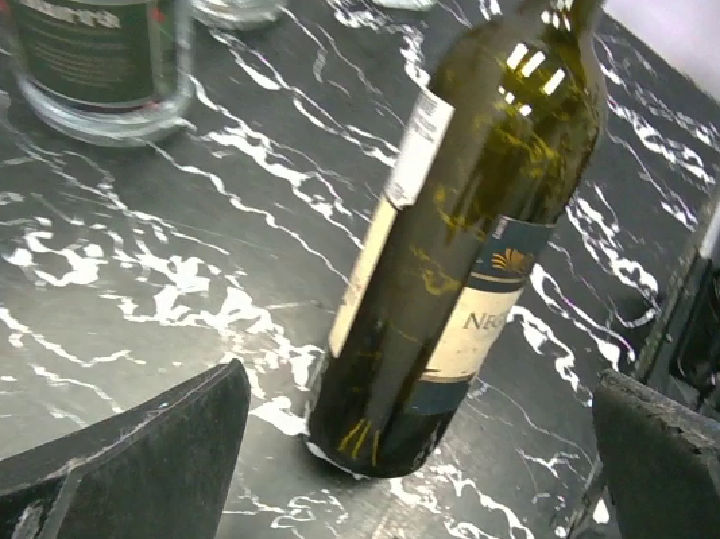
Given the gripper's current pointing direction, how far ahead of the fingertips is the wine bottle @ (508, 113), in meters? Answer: About 0.11 meters, forward only.
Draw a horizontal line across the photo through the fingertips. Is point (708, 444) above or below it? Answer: Point (708, 444) appears below the fingertips in the photo.
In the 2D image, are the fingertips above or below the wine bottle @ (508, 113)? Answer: The fingertips appear below the wine bottle @ (508, 113) in the 2D image.
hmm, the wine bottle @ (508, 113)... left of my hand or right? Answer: Right for the wine bottle @ (508, 113).
